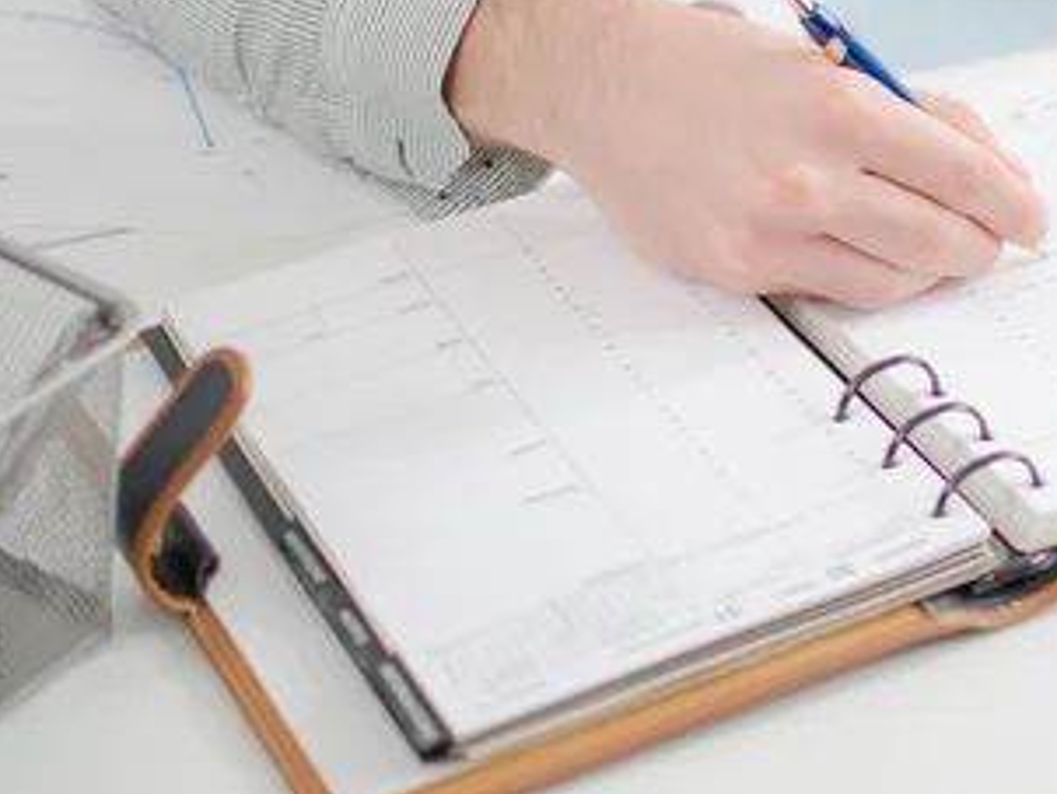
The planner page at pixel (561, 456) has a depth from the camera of 100.6 centimetres.
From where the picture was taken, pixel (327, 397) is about 103.0 centimetres away.
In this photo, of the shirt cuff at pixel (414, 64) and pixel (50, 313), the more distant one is the shirt cuff at pixel (414, 64).
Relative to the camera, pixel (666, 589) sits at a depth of 95.7 centimetres.
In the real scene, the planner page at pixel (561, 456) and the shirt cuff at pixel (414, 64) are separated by 19.2 centimetres, point to point.
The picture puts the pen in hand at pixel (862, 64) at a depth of 111.1 centimetres.
